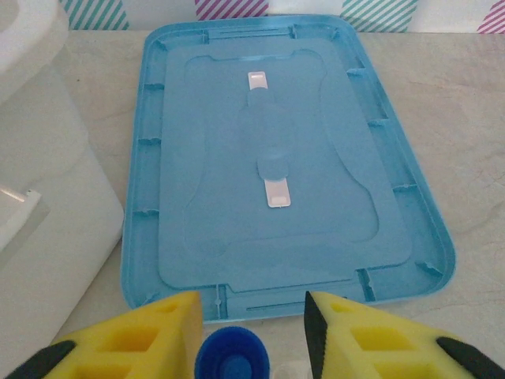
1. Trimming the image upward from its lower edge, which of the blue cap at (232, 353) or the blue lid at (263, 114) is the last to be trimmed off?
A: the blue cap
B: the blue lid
B: the blue lid
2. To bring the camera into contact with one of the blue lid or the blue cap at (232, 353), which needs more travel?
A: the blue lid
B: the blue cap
A: the blue lid
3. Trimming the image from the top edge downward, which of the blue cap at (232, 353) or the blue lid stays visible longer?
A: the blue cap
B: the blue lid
A: the blue cap
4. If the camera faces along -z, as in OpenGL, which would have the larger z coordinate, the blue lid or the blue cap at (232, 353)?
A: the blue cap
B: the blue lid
A: the blue cap
